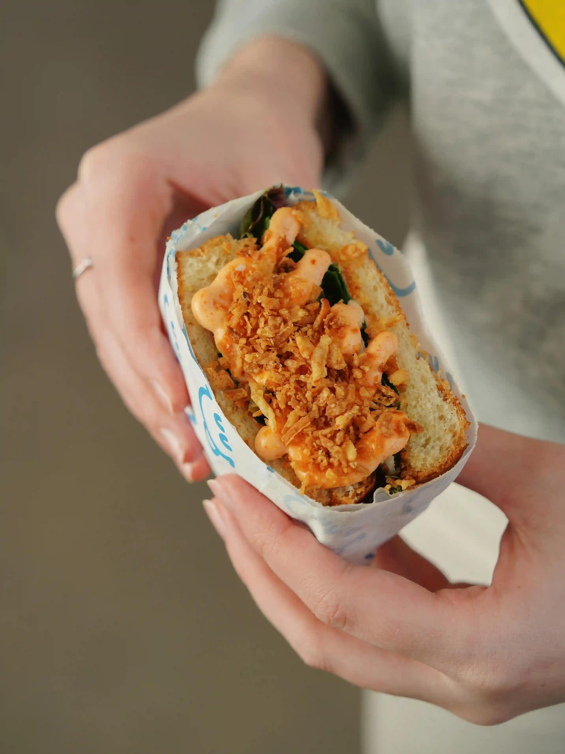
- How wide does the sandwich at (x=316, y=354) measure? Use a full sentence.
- A gripper closing on the sandwich at (x=316, y=354) needs an opening of about 69 mm.
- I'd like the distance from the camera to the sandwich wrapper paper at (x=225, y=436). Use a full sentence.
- The camera depth at the sandwich wrapper paper at (x=225, y=436) is 288 mm.
